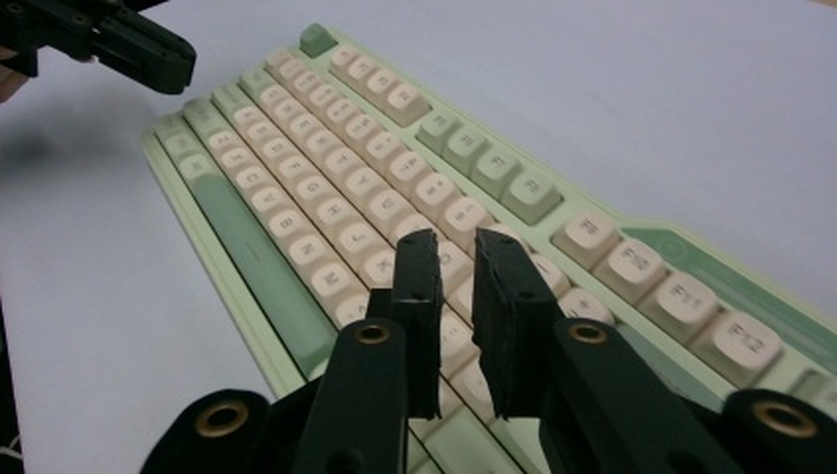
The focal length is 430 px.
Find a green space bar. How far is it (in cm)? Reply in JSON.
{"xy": [306, 330], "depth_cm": 15.5}
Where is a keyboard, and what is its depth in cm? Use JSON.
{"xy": [324, 158], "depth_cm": 20.6}
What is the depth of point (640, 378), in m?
0.061
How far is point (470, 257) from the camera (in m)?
0.164
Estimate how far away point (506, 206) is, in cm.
17.5
